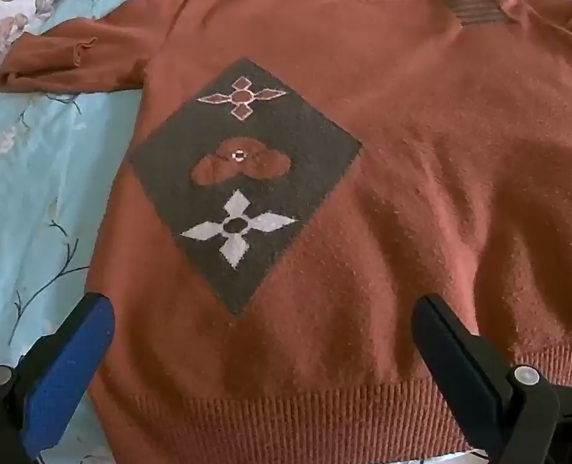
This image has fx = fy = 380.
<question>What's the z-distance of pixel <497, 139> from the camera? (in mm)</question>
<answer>~270 mm</answer>
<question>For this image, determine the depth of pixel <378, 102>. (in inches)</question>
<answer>~12.0 in</answer>
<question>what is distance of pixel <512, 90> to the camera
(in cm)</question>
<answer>~29.5 cm</answer>
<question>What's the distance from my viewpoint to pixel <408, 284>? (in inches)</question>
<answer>~8.6 in</answer>
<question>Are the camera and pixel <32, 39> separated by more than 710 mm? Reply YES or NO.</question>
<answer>NO</answer>
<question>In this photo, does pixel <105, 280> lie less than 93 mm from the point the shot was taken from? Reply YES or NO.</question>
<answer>NO</answer>
